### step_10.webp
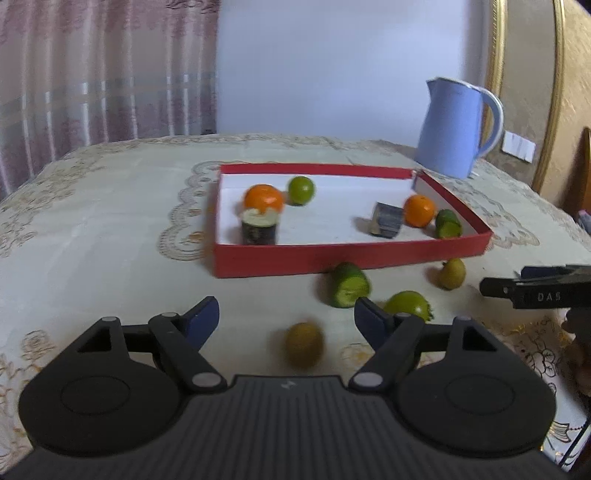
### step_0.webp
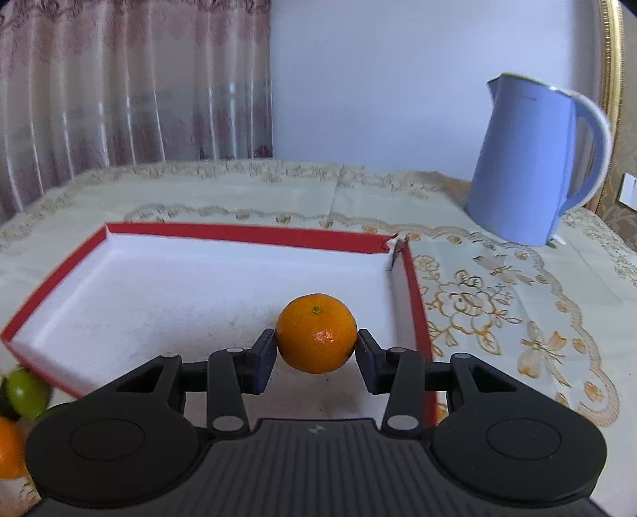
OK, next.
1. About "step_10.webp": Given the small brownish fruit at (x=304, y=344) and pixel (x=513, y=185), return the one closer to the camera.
the small brownish fruit at (x=304, y=344)
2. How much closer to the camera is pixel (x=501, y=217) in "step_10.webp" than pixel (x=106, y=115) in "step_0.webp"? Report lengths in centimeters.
25.2 cm
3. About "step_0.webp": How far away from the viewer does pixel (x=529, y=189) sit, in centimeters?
approx. 30.4 cm
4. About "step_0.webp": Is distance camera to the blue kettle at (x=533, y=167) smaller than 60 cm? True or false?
true
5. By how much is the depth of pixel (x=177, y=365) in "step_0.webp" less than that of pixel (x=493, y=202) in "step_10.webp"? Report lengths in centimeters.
36.2 cm
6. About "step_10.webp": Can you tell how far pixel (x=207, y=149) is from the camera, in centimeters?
approx. 51.5 cm
